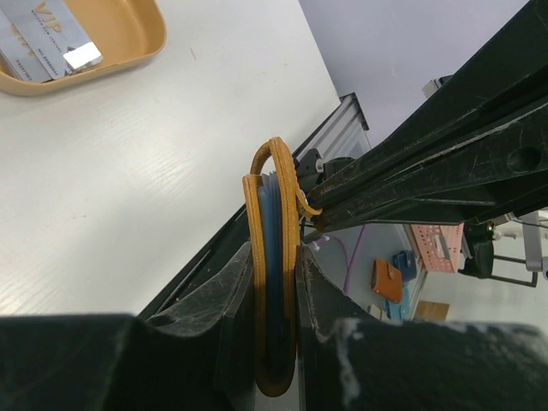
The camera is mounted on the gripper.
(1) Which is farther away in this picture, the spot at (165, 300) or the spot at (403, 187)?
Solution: the spot at (165, 300)
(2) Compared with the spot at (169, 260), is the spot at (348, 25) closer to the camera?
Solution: no
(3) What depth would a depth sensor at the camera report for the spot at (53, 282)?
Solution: 0.368 metres
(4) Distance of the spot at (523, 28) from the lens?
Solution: 0.114 metres
